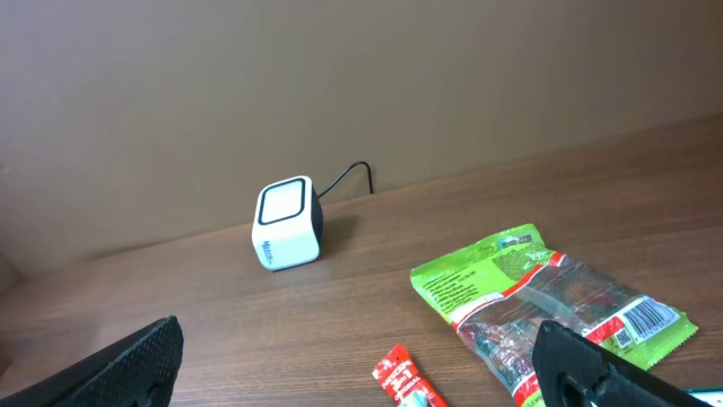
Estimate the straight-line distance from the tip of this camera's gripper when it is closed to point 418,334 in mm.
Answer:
260

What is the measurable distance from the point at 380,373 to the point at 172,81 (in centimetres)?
55.7

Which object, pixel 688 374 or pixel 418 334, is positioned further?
pixel 418 334

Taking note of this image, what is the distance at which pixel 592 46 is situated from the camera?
0.50 m

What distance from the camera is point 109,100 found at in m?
0.63

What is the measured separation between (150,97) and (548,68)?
634mm

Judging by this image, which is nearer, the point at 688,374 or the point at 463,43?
the point at 688,374

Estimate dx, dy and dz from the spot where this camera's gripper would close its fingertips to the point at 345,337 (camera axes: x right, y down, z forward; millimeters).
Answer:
(-12, 97, 264)

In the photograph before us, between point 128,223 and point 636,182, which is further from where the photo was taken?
point 128,223

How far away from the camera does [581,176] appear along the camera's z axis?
0.48 meters

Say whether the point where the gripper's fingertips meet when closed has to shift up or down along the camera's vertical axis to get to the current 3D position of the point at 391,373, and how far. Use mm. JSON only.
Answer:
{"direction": "down", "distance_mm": 105}

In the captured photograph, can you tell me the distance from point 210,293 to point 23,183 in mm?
555

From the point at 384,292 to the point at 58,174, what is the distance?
721 mm

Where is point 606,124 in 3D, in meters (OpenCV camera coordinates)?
(0.375, -0.117, 0.549)

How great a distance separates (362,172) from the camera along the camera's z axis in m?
0.64

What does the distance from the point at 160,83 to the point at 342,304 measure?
1.585ft

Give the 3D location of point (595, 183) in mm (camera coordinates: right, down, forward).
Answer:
(298, -24, 456)

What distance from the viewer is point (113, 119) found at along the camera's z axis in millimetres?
648

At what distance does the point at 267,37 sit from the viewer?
54.8 cm

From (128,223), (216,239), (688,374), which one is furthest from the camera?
(128,223)

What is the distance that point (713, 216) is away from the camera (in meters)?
0.35

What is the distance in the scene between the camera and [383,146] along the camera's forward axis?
61.0 centimetres

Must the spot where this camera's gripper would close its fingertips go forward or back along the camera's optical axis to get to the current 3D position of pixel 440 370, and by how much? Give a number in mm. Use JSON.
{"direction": "forward", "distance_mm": 199}

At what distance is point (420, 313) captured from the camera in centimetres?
35.6

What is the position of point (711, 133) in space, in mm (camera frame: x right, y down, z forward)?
(460, -89, 473)

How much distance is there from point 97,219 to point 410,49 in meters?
0.72

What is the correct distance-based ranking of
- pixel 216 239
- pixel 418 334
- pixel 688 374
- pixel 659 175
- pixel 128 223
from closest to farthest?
1. pixel 688 374
2. pixel 418 334
3. pixel 659 175
4. pixel 216 239
5. pixel 128 223
